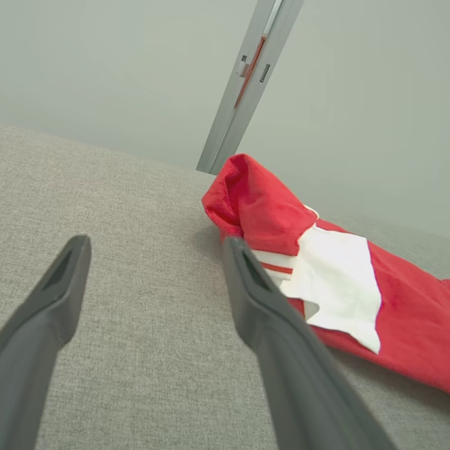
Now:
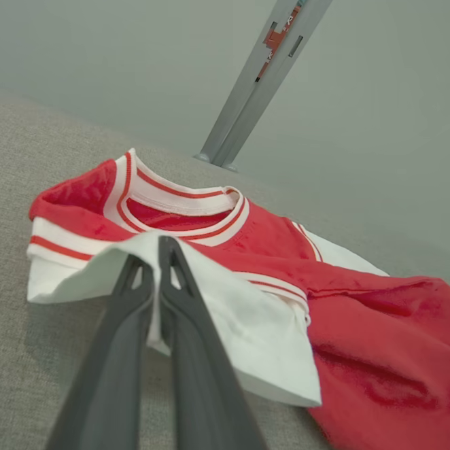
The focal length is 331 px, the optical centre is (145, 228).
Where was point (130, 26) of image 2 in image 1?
[125, 72]
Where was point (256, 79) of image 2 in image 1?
[235, 106]
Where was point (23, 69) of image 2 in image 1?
[38, 115]
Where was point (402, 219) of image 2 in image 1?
[387, 214]
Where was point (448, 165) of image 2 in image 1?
[418, 160]
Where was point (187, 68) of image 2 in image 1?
[176, 101]
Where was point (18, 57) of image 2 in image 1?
[34, 105]
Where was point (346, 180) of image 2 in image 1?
[328, 183]
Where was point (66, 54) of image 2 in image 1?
[73, 99]
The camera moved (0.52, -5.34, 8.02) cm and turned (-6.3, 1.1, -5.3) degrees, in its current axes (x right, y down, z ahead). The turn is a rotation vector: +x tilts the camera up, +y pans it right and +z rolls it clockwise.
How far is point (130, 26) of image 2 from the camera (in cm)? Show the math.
Match in image 1: (125, 72)
Lens distortion: small
Without the rotation = (125, 72) rotated by (6.3, -1.1, 5.3) degrees = (134, 23)
Shift in x = 134 - 130 = 4 px, too small to triangulate
Depth ≈ 56.1 cm
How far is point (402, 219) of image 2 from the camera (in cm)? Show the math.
Match in image 1: (387, 214)
Lens distortion: too large to triangulate
Depth ≈ 77.7 cm
